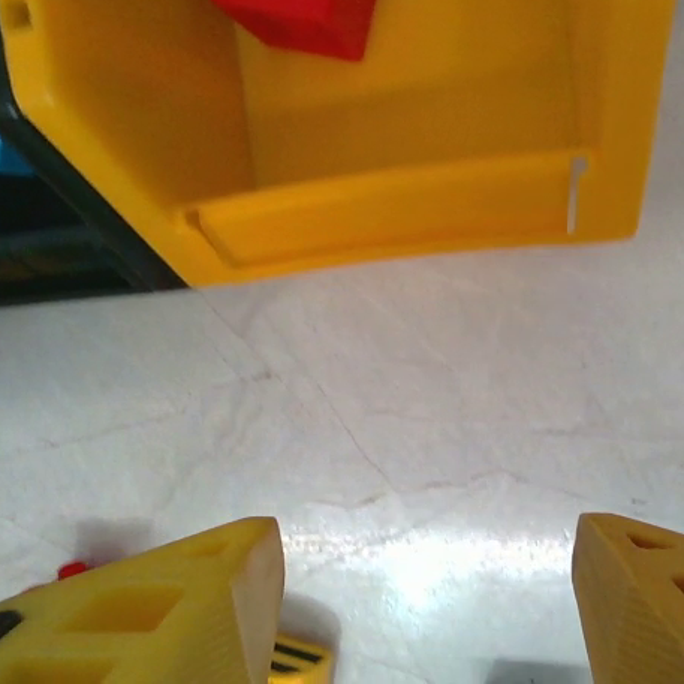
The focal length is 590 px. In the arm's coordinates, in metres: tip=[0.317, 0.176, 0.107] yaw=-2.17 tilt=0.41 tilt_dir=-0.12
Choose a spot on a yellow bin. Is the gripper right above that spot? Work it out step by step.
Yellow bin: at (491, 121)
Where the gripper would land: (483, 410)
Offset right in the picture ≈ 0.003 m
Offset up in the picture ≈ 0.086 m
Picture right, in the arm's axes = (cos(yaw), sin(yaw)) = (cos(-2.17), sin(-2.17)) = (-0.564, -0.826)
Picture up, in the arm's axes = (-sin(yaw), cos(yaw)) = (0.826, -0.564)
Move = offset right · picture right + offset up · picture up = 0.003 · (-0.564, -0.826) + 0.086 · (0.826, -0.564) = (0.069, -0.051) m
Goal = tip + move = (0.317, 0.176) + (0.069, -0.051) = (0.386, 0.125) m
Distance to move = √(0.069² + (-0.051)²) = 0.086 m
Lined up (within 0.02 m)? 0.086 ≥ 0.02, so no
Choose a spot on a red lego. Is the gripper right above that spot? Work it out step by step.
Red lego: at (315, 9)
Where the gripper would land: (483, 410)
Offset right in the picture ≈ -0.037 m
Offset up in the picture ≈ 0.108 m
Picture right, in the arm's axes = (cos(yaw), sin(yaw)) = (cos(-2.17), sin(-2.17)) = (-0.564, -0.826)
Picture up, in the arm's axes = (-sin(yaw), cos(yaw)) = (0.826, -0.564)
Move = offset right · picture right + offset up · picture up = -0.037 · (-0.564, -0.826) + 0.108 · (0.826, -0.564) = (0.110, -0.030) m
Goal = tip + move = (0.317, 0.176) + (0.110, -0.030) = (0.427, 0.146) m
Distance to move = √(0.110² + (-0.030)²) = 0.114 m
Lined up (within 0.02 m)? 0.114 ≥ 0.02, so no
